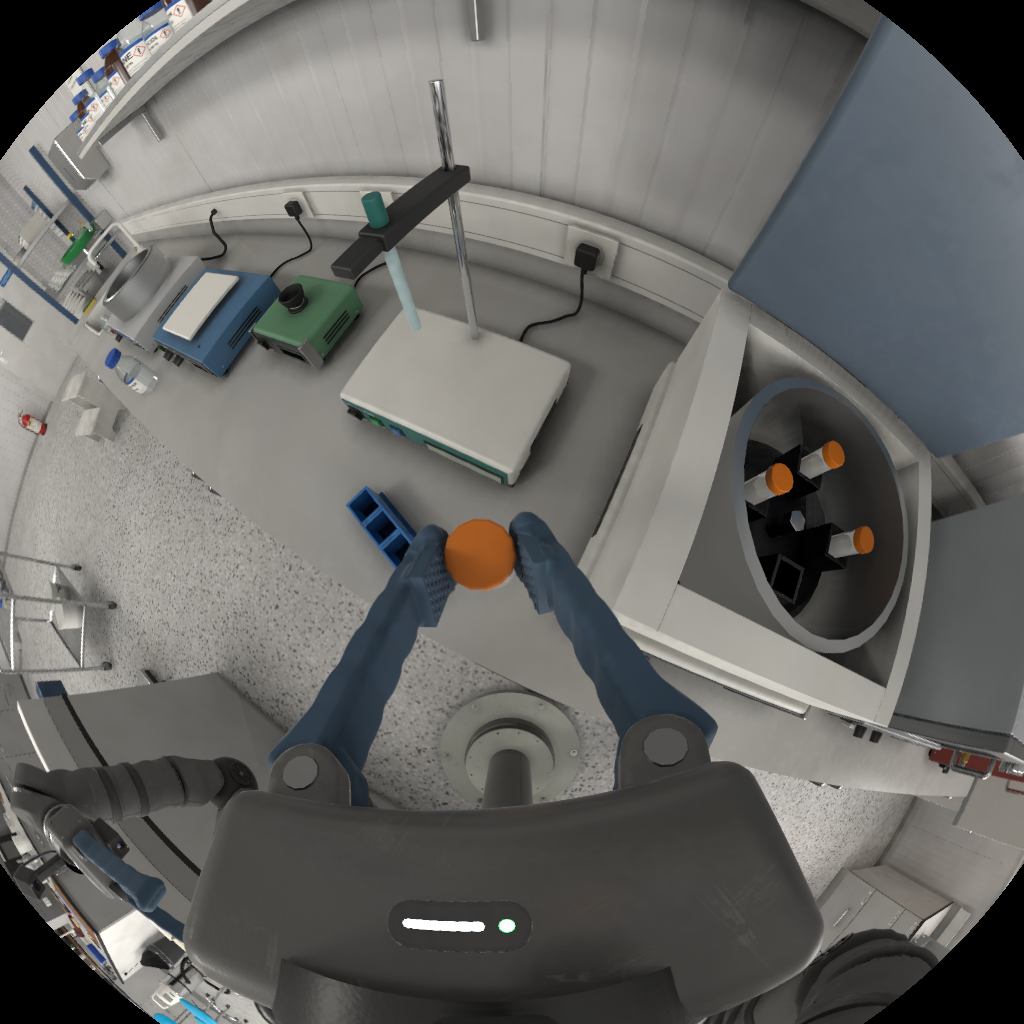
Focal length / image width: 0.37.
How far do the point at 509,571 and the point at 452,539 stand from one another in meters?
0.028

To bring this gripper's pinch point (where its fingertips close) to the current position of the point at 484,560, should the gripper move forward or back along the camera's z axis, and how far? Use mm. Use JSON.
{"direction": "back", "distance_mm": 20}

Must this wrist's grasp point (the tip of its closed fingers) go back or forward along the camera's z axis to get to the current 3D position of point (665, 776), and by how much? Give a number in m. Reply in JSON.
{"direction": "back", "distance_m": 0.123}

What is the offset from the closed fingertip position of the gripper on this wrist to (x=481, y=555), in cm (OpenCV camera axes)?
(0.1, 0.0, -2.0)

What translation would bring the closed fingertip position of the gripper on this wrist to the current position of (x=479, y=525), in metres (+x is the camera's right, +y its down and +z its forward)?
(0.000, -0.012, -0.017)

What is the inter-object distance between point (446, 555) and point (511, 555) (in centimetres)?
2.8

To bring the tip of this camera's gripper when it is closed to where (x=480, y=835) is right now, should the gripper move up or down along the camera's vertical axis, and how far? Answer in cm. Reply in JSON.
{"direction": "down", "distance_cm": 2.9}

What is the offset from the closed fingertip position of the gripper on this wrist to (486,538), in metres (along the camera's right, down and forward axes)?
(0.003, -0.007, -0.018)

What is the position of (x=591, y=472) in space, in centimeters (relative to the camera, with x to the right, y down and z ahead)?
(12.0, -6.0, 55.4)

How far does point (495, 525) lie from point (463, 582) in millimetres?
28

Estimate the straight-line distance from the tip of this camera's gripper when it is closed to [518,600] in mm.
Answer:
358

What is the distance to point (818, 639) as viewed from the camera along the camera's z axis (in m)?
0.252

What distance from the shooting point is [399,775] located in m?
1.234

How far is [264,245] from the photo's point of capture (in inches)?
28.38

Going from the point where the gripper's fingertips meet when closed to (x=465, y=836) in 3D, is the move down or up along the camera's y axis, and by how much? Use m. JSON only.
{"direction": "down", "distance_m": 0.030}

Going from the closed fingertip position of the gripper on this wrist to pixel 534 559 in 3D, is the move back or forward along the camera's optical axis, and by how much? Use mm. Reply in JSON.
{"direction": "back", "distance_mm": 38}

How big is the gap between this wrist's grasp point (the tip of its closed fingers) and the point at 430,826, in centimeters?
13.7

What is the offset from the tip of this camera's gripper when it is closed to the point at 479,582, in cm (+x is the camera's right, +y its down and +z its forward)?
(0.0, 1.1, -2.2)

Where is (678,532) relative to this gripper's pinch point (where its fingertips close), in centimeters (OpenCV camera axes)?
(14.3, -0.2, 9.6)

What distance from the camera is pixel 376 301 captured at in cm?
63.9
